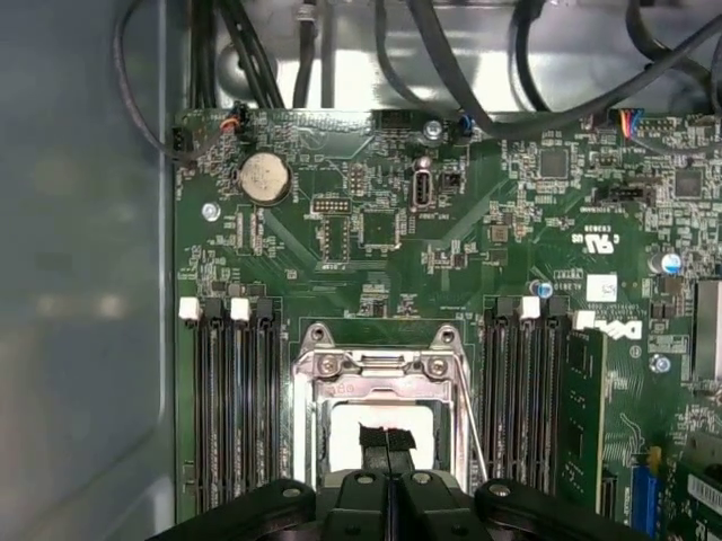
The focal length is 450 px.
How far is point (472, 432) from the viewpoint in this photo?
19.5 cm

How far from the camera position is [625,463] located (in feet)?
0.65

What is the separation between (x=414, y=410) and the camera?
7.44 inches

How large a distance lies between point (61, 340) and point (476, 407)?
0.16m

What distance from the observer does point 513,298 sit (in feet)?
0.58

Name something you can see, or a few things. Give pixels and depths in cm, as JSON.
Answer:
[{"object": "cpu", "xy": [344, 433], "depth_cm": 18.9}]

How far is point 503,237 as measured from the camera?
191mm

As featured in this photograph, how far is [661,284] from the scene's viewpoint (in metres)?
0.19

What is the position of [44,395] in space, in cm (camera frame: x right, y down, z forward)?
(-8.5, 3.2, 12.0)

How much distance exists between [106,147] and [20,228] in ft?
0.16

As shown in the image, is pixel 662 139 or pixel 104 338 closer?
pixel 104 338

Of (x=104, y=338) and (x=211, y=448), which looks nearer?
(x=104, y=338)

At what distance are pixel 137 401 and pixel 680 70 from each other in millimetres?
261

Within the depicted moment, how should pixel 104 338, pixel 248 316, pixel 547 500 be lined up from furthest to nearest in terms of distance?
pixel 248 316 → pixel 104 338 → pixel 547 500

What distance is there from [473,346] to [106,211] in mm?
152

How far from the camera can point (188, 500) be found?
198mm

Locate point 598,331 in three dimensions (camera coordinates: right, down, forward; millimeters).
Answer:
(88, 20, 164)

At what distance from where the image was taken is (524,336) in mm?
192
